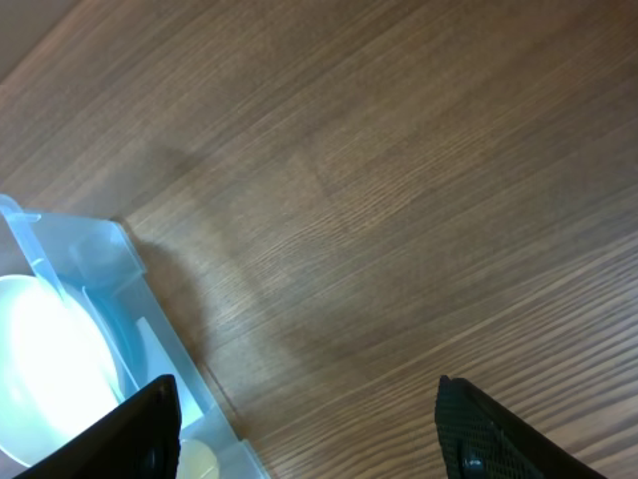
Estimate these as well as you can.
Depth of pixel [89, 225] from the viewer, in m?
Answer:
0.430 m
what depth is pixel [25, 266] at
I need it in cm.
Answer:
41.7 cm
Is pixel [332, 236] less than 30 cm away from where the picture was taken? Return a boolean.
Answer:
false
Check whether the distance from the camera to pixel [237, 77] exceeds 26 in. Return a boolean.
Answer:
false
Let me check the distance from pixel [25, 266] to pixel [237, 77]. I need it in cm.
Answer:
27.7 cm
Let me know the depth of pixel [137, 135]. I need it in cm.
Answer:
46.0 cm
